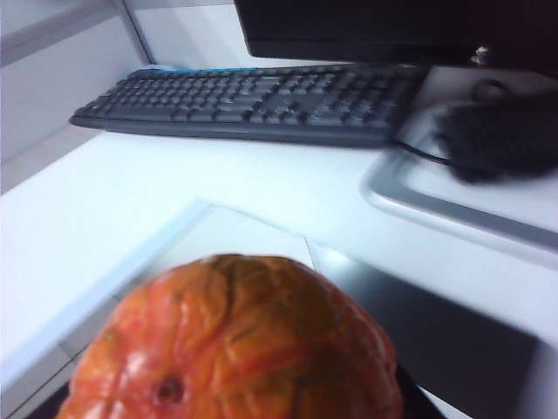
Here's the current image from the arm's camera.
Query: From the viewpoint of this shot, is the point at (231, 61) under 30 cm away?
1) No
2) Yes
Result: 1)
